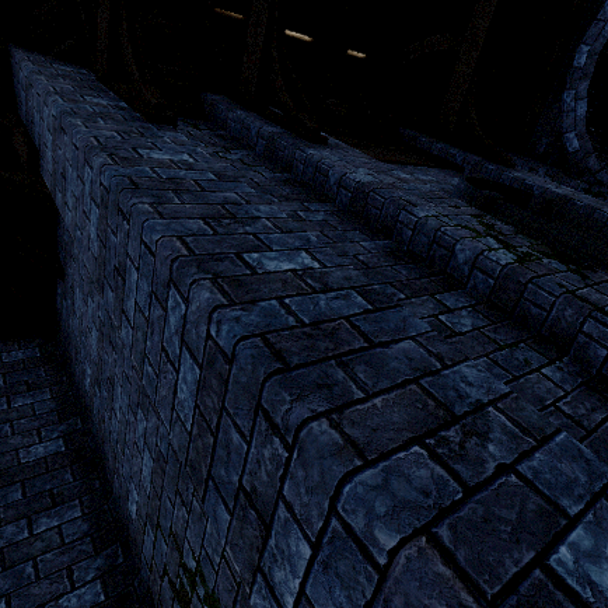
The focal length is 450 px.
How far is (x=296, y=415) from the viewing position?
1248mm

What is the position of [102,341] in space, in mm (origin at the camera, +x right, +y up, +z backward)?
(-1734, -290, -4238)

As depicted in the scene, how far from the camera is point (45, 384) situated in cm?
560

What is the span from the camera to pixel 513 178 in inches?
247

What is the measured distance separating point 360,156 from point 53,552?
14.5 feet

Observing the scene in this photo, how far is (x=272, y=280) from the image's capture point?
6.02 ft

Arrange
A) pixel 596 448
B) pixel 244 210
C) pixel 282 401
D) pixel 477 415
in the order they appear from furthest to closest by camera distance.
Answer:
1. pixel 244 210
2. pixel 596 448
3. pixel 477 415
4. pixel 282 401

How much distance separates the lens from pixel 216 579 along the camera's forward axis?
8.66 ft

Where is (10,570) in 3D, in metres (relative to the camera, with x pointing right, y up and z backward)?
(-2.21, -2.00, -3.99)

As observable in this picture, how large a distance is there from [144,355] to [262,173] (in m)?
2.48

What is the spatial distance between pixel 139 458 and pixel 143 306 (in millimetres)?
1891

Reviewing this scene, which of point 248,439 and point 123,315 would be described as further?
point 123,315

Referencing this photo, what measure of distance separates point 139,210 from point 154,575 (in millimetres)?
2793

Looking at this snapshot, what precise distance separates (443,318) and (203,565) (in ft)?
6.32

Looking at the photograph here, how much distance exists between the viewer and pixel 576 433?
6.13 feet

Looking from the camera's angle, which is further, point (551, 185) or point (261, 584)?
point (551, 185)

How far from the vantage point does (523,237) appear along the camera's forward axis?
3.30 m

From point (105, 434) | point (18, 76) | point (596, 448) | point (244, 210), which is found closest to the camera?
point (596, 448)

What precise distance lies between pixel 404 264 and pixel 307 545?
2130 mm

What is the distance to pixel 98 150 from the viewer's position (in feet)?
9.02

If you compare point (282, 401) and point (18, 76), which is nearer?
point (282, 401)

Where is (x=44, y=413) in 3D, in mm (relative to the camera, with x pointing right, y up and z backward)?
(-2700, -1111, -5260)

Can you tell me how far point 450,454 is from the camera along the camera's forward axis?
1220mm
